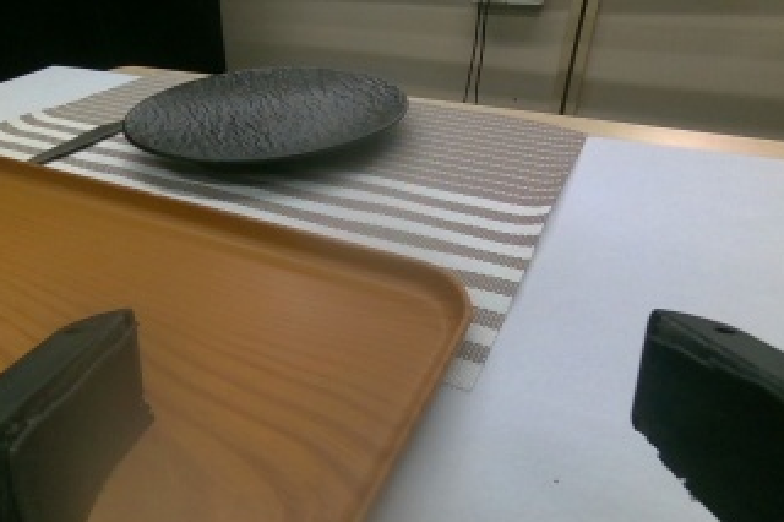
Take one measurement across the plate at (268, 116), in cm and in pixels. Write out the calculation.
Actual span ≈ 20.1 cm
Edges: (125, 123), (404, 107)
Span in pixels = √((404 - 125)² + (123 - 107)²) = 279 px
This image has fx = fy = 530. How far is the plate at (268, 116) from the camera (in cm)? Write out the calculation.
Depth = focal length · actual span / span in pixels = 530 · 20.1 / 279 = 38.2 cm
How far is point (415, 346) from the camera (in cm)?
21.0
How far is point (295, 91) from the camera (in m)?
0.440
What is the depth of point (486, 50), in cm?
126.7
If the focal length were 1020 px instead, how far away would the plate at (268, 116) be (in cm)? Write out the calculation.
Depth = focal length · actual span / span in pixels = 1020 · 20.1 / 279 = 73.5 cm
